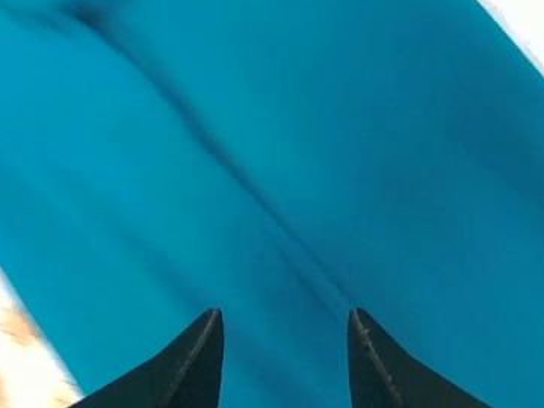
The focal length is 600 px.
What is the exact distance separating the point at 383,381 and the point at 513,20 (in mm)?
124

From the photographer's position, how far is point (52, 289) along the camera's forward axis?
23.4 centimetres

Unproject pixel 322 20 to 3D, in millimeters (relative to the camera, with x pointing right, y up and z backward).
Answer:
(16, 56, -185)

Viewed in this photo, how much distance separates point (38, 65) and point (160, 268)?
0.278 ft

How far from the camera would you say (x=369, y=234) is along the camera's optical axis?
0.619ft

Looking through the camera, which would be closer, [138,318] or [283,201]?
[283,201]

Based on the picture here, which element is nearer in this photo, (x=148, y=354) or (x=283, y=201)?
(x=283, y=201)

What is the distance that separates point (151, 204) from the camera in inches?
8.43

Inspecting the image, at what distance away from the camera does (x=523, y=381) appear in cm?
18.0

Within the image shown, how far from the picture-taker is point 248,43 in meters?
0.194

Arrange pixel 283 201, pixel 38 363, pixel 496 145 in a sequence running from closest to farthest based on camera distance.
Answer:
1. pixel 496 145
2. pixel 283 201
3. pixel 38 363

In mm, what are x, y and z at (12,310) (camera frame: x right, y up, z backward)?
(-107, -44, -244)

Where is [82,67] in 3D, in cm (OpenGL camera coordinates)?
(-6.7, 4.8, -21.6)

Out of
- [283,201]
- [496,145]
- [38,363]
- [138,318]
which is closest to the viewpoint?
[496,145]

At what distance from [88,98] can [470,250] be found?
0.464 ft

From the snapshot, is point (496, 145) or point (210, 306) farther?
point (210, 306)

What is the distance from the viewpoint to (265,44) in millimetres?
192

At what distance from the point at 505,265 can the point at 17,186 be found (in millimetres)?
177

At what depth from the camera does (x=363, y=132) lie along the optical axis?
0.186 m

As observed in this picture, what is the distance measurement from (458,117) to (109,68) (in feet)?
0.393

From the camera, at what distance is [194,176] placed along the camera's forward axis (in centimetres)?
20.6

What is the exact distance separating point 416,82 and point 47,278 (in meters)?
0.157

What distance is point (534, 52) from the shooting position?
0.171 m
